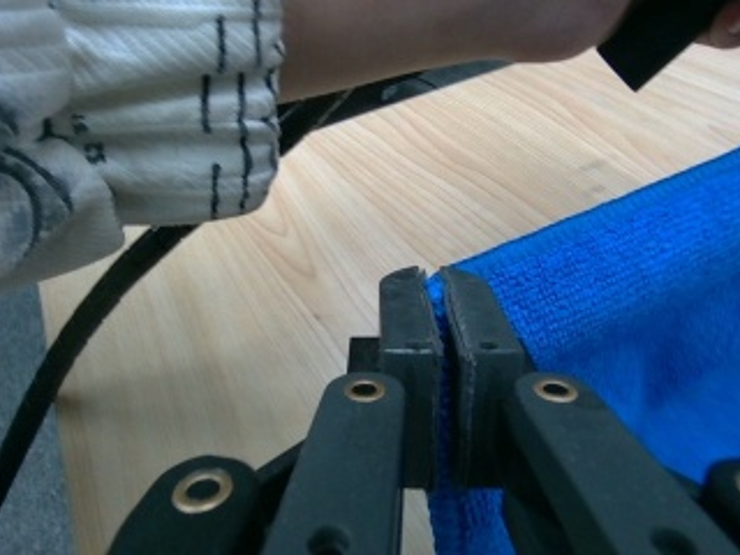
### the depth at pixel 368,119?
Its depth is about 380 millimetres.

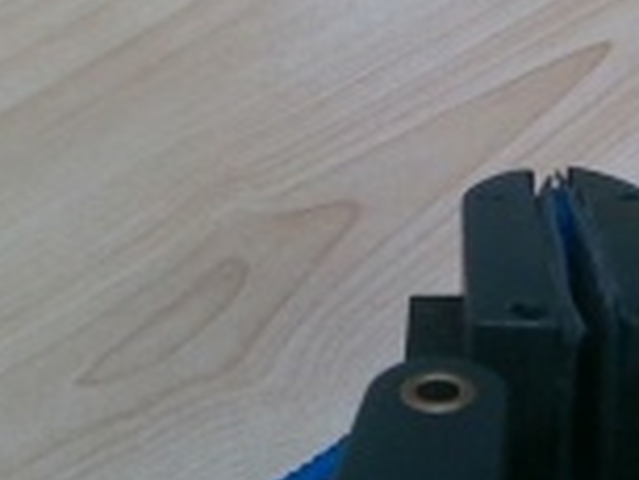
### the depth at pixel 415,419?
Its depth is about 71 millimetres.

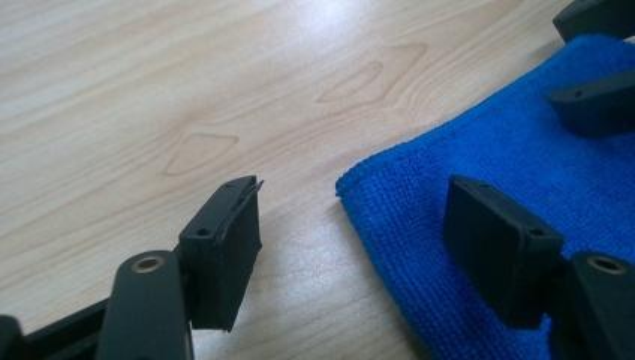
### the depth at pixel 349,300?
Its depth is about 106 millimetres.

